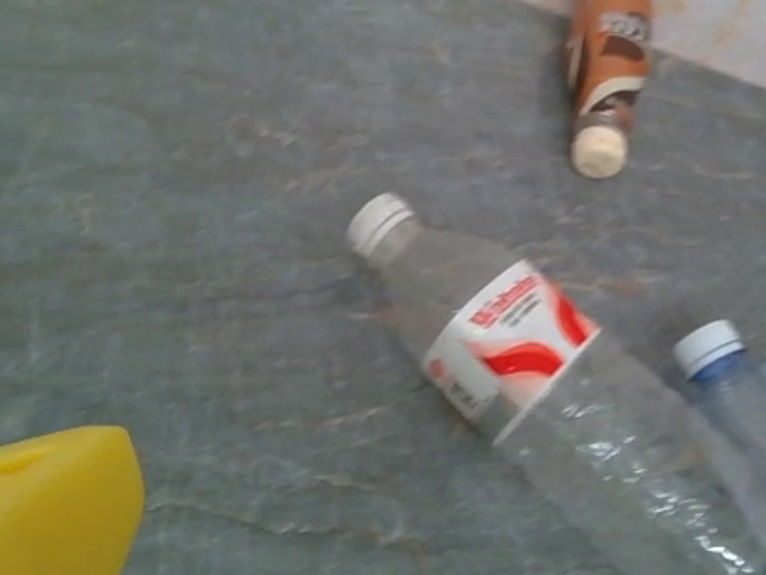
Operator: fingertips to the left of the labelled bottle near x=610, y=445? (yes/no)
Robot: Yes.
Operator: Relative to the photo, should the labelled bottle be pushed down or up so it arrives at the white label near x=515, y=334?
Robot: Up.
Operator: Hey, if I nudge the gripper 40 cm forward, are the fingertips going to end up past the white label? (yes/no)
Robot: Yes.
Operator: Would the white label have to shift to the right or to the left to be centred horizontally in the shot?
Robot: Left.
